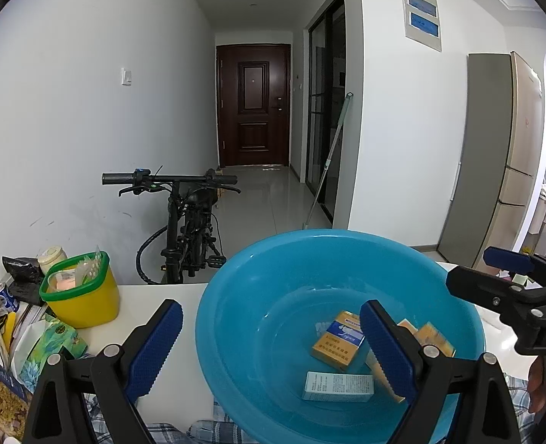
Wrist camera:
Would you say the gold pack at (x=337, y=341) lies more than 20 inches from where the camera is? No.
Can you estimate how far the blue basin at (x=234, y=306) is from the pale blue box at (x=337, y=387)? Round it. Tell me briefly. 6 inches
Tell me how far into the scene the pale blue box at (x=337, y=387) sits, measured from the camera. Round it. Tell me briefly. About 8 inches.
Is the spot at pixel (x=234, y=107) nearer the camera than the blue basin at (x=234, y=306) is? No.
So how far is the gold pack at (x=337, y=341) from the spot at pixel (x=139, y=242)? Round it. Tell me briefly. approx 46 inches
How much is the distance from the spot at pixel (x=134, y=159) to the spot at pixel (x=355, y=159)? Round it. Answer in a sentence. They're about 51 inches apart.
